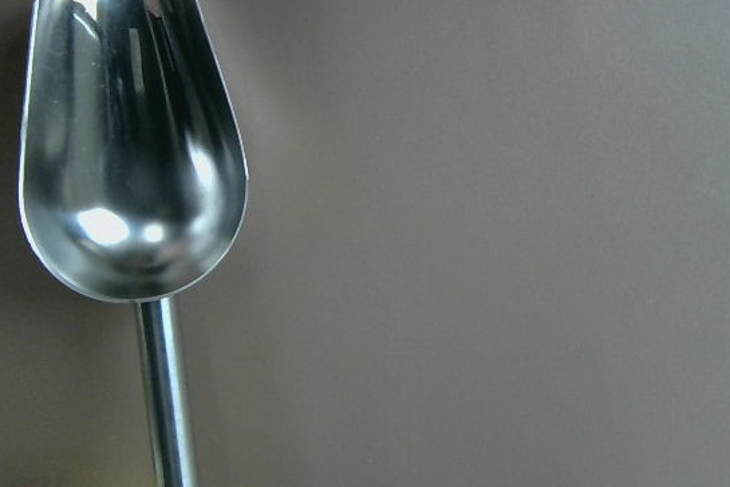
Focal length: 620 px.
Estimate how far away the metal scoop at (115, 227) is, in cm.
26.0
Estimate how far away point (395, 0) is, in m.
0.300
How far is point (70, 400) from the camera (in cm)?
32.1
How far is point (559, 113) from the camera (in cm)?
31.5
